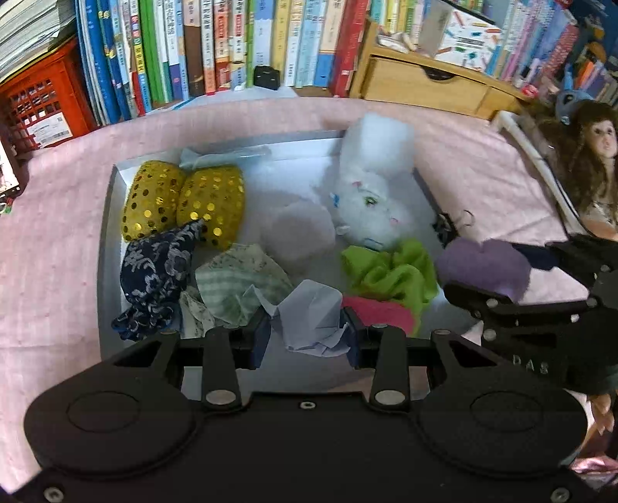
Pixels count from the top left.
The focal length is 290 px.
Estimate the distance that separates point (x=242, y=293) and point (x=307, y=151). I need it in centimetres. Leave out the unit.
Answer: 17.7
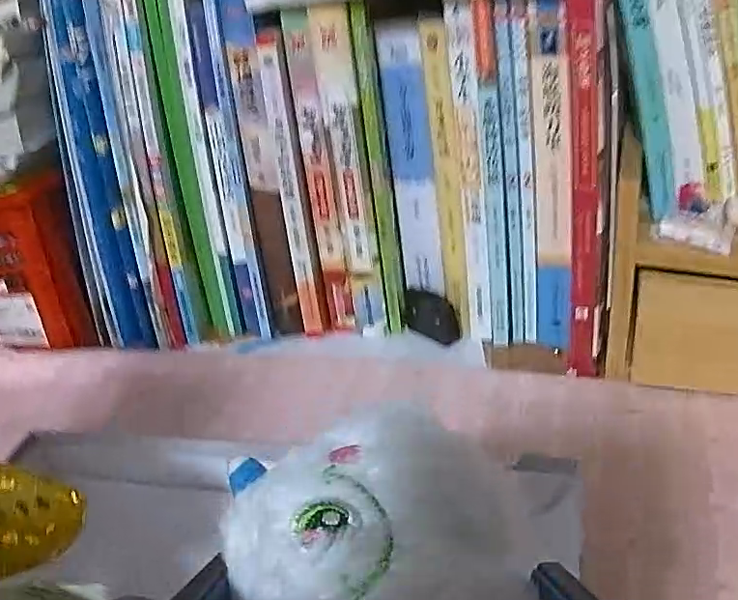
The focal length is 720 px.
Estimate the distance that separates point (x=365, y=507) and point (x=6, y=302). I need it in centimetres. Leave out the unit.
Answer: 46.5
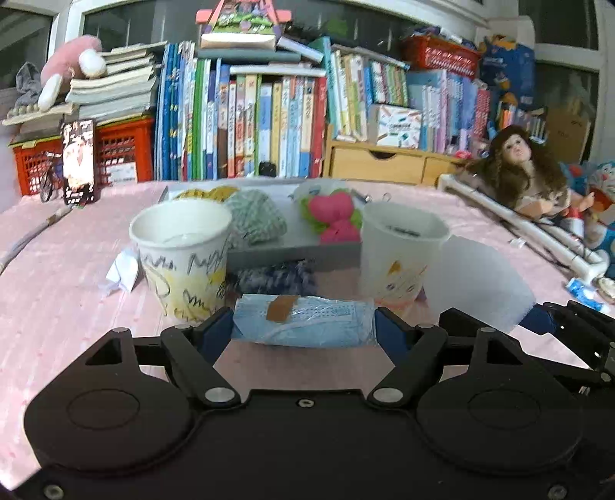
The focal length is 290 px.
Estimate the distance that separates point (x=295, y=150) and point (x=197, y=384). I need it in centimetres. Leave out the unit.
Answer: 59.5
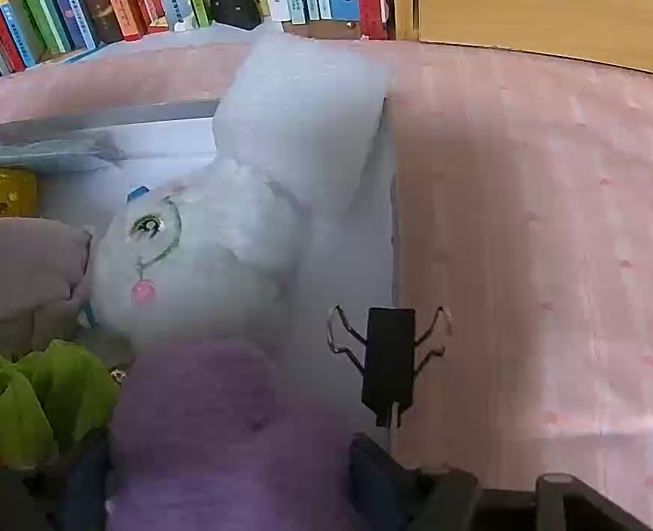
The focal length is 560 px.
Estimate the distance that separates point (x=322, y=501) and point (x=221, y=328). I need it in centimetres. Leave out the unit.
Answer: 7.9
